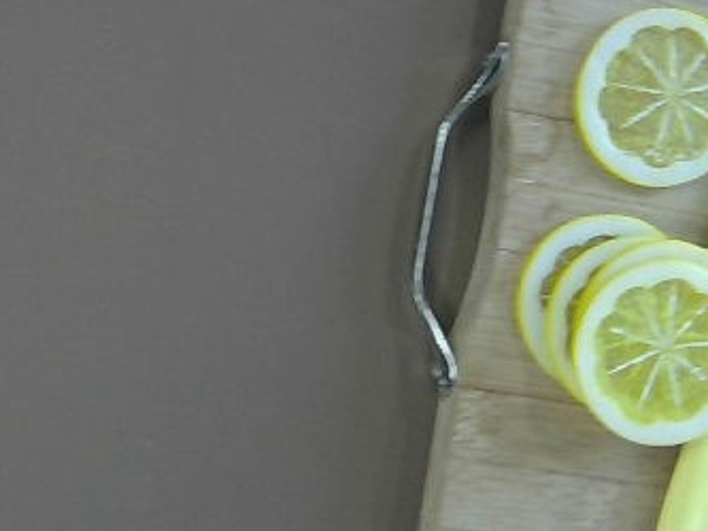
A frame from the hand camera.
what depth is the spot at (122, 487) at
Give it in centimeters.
I'd estimate 31.7 centimeters.

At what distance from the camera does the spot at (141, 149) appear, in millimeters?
Its depth is about 313 millimeters.

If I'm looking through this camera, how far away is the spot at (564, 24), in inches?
It's about 12.7 inches away.

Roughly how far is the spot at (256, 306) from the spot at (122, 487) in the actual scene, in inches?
Approximately 2.8 inches.

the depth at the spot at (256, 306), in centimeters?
It's 32.3 centimeters away.

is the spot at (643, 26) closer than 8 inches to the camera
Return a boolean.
False

